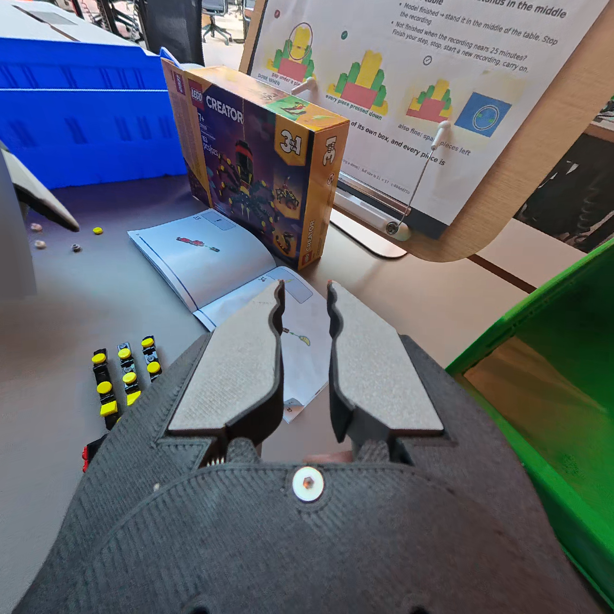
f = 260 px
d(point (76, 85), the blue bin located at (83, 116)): 19.7 centimetres.
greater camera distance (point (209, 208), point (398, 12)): Point (209, 208).
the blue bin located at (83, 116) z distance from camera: 28.1 centimetres.
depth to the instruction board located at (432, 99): 22.1 centimetres.
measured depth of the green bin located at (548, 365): 25.4 centimetres.
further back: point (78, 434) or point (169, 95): Point (169, 95).
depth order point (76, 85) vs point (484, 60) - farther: Point (76, 85).
